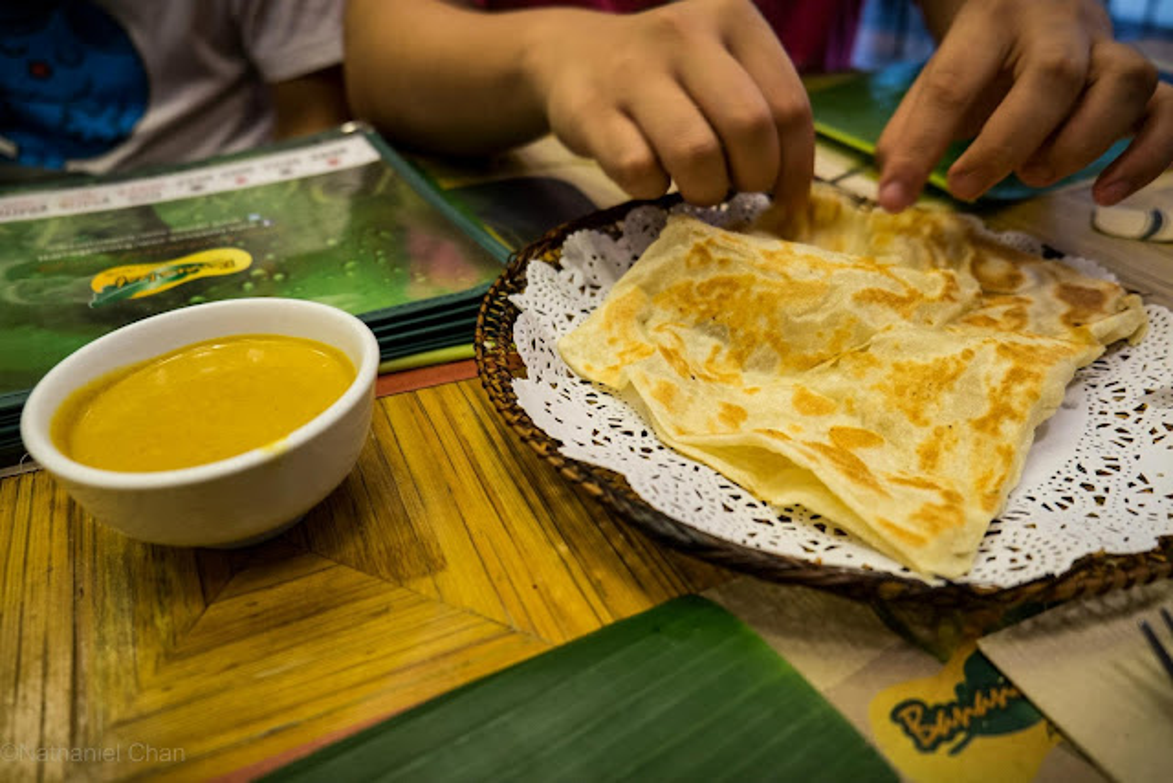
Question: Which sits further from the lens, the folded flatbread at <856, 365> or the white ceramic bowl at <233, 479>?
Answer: The folded flatbread.

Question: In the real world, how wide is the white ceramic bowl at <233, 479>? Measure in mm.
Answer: Approximately 92mm.

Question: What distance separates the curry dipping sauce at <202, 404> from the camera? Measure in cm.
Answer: Approximately 25.5cm.

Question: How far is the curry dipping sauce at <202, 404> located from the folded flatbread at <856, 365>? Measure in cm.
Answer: Approximately 22.8cm.

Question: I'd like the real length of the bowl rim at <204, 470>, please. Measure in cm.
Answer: Approximately 9.5cm.

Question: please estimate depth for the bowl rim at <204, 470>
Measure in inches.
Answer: Approximately 8.6in.

